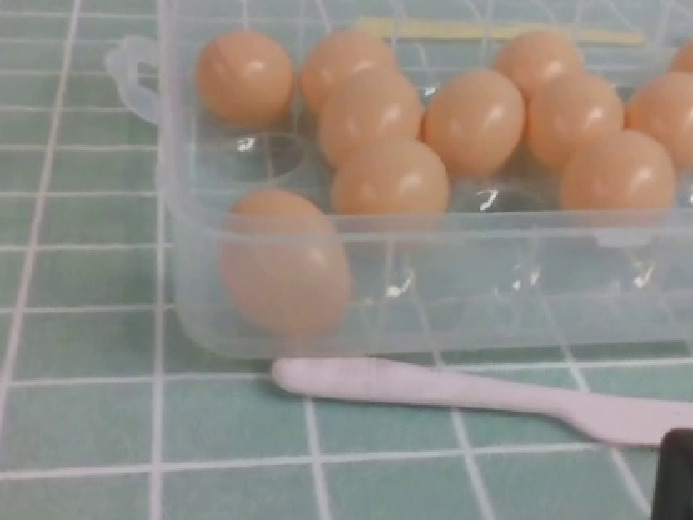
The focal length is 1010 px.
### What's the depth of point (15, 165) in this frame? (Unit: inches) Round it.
18 inches, roughly.

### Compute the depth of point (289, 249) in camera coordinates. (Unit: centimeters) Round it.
Maybe 31 centimeters.

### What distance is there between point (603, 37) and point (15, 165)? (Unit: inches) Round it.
Around 12 inches, point to point.

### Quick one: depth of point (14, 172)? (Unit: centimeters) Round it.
I'd estimate 44 centimeters.

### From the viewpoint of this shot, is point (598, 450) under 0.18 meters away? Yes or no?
no

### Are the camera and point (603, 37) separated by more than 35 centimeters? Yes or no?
yes

